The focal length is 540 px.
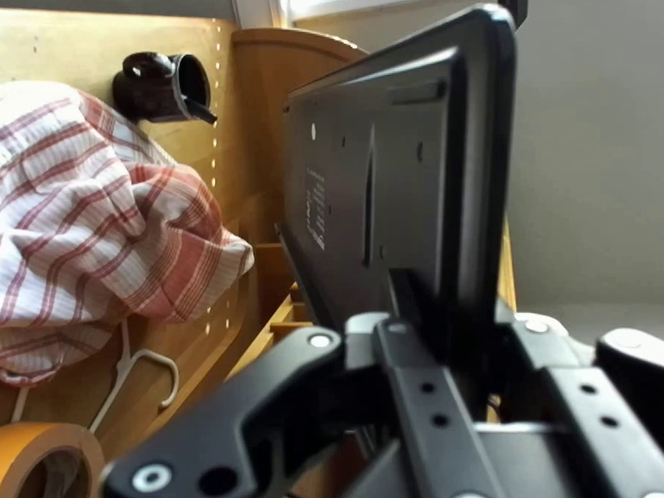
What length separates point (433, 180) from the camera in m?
0.133

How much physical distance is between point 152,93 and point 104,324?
25.1 centimetres

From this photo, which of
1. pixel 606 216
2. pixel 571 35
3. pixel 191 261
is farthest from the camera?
pixel 606 216

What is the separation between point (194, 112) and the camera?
0.600 metres

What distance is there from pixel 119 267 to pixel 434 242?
1.401ft

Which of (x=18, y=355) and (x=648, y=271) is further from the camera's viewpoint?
(x=648, y=271)

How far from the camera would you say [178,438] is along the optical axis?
0.295ft

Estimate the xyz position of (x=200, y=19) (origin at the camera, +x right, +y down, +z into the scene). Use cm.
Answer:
(-19.6, -34.2, 80.5)

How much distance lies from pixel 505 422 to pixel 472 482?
0.063 meters

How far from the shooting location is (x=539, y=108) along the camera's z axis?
90.1 cm

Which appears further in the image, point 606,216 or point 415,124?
point 606,216

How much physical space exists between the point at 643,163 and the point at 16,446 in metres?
0.941

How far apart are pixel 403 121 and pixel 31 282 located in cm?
41.1

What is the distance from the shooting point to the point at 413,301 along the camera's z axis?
0.144m

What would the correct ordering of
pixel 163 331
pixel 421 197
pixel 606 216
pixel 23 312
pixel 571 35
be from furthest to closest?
pixel 606 216 > pixel 571 35 > pixel 163 331 > pixel 23 312 > pixel 421 197

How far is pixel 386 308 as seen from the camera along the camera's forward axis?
147 millimetres

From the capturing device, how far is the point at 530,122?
912 millimetres

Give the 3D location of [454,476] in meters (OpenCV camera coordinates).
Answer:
(0.017, 0.031, 0.073)

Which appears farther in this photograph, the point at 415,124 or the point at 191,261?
the point at 191,261

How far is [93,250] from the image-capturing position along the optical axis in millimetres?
485

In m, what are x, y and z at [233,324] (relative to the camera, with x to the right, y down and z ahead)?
(-0.154, 0.118, 0.848)

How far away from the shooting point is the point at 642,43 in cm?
82.8

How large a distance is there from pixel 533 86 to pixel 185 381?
0.710 metres
